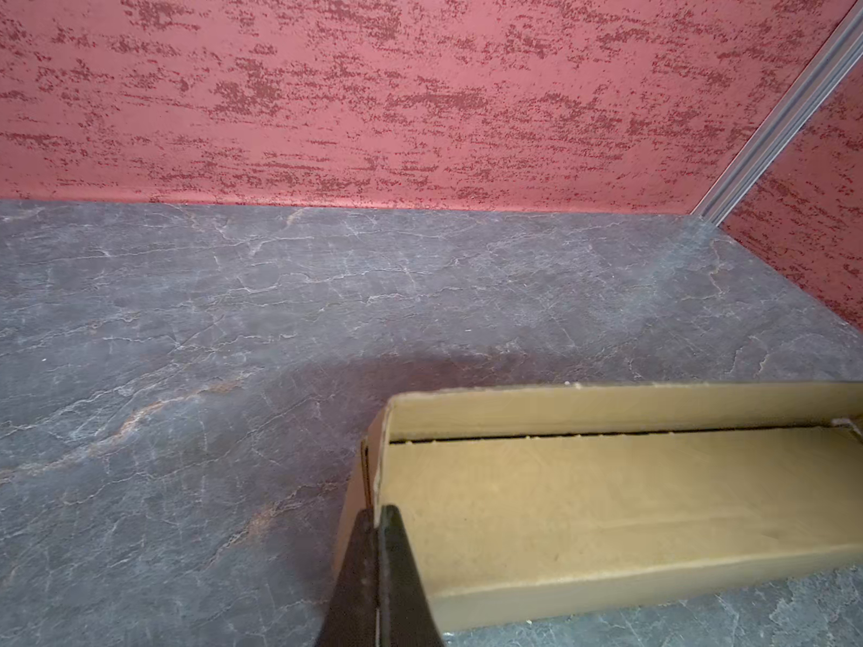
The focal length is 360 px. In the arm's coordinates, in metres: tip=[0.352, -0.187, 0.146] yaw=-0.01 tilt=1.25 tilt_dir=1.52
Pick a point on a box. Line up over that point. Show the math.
Box: pixel (577, 497)
Where the gripper would land: (337, 622)
Error right in the picture ≈ 0.062 m
Error up in the picture ≈ 0.012 m
Picture right, in the arm's axes = (cos(yaw), sin(yaw)) = (cos(-0.01), sin(-0.01)) = (1.000, -0.010)
Picture up, in the arm's axes = (-sin(yaw), cos(yaw)) = (0.010, 1.000)
Move = error right × picture right + error up × picture up = 0.062 × (1.000, -0.010) + 0.012 × (0.010, 1.000) = (0.062, 0.011) m
New position = tip + move = (0.352, -0.187) + (0.062, 0.011) = (0.414, -0.176) m
Distance to move = √(0.062² + 0.011²) = 0.063 m
Lined up to begin with (within 0.02 m)? 0.063 ≥ 0.02, so no
